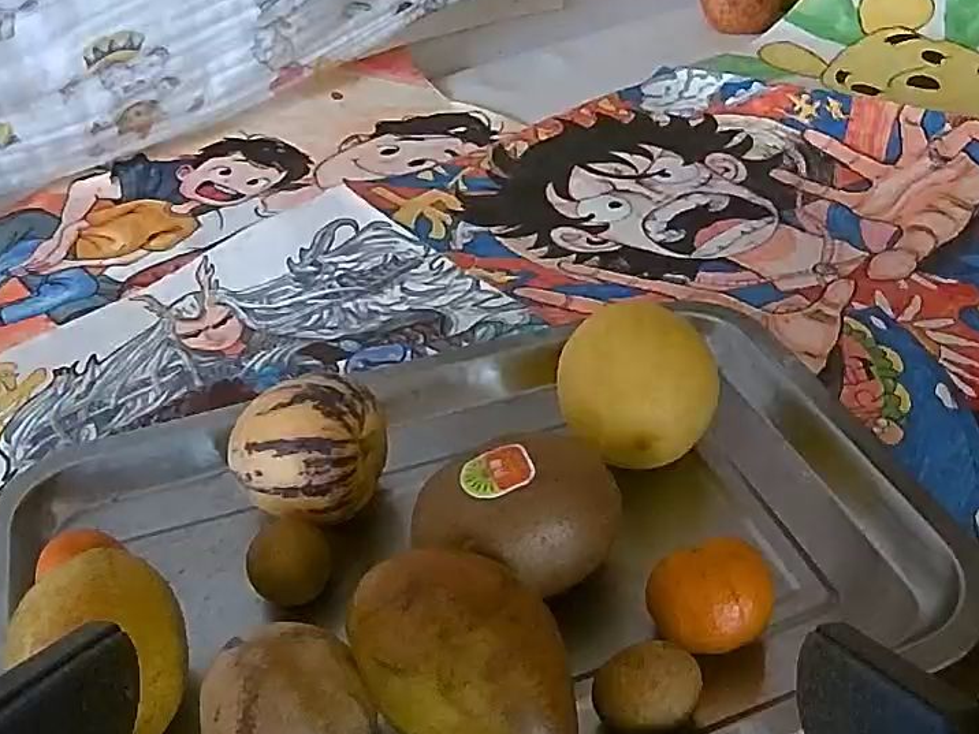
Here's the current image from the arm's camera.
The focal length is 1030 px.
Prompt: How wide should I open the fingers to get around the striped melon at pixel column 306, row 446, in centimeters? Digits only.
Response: 5.2

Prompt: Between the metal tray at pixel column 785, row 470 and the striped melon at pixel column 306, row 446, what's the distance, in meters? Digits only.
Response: 0.166

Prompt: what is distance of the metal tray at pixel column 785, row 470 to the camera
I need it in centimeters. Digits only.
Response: 35.0

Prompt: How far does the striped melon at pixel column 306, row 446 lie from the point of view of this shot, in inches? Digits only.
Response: 12.8

